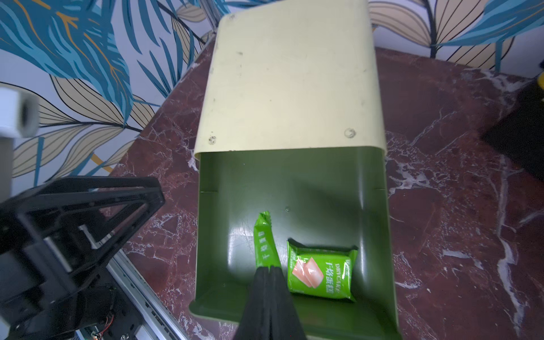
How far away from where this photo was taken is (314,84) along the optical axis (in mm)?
192

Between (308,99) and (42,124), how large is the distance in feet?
2.053

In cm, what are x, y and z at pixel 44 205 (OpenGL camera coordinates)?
(-14.3, -2.3, -12.2)

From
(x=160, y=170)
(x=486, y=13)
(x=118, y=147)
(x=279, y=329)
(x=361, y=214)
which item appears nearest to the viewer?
(x=279, y=329)

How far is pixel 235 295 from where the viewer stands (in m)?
0.218

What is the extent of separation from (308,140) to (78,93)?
612 millimetres

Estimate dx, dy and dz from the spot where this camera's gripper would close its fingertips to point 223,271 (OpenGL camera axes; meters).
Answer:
(-0.056, -0.073, -0.148)

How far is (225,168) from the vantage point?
263mm

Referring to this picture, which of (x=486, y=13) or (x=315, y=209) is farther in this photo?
(x=486, y=13)

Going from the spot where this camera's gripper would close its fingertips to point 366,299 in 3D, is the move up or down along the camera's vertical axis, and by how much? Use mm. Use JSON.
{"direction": "down", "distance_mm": 77}

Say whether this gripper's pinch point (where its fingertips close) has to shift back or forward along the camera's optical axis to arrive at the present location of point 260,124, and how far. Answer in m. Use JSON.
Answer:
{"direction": "forward", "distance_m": 0.100}

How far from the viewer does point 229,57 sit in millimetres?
236

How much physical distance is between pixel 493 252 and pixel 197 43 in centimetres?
89.0

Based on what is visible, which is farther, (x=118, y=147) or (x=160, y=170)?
(x=118, y=147)

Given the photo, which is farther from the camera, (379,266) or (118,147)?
(118,147)

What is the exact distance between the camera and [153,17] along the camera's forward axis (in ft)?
1.788

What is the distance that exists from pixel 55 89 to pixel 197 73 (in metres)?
0.331

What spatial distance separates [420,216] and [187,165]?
1.632 feet

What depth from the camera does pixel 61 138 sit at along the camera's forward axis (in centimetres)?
48.5

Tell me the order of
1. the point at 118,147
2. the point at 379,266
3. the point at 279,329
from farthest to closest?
the point at 118,147 → the point at 379,266 → the point at 279,329

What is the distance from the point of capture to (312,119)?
0.596ft

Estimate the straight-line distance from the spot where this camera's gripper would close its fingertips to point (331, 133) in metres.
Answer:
0.125

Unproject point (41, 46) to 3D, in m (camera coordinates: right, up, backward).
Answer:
(-0.477, 0.237, -0.402)

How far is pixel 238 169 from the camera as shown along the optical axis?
0.262 meters

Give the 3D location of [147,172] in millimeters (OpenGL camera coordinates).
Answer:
(-324, -14, -515)

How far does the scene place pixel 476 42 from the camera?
36.8 cm

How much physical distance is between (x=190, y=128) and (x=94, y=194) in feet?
1.358
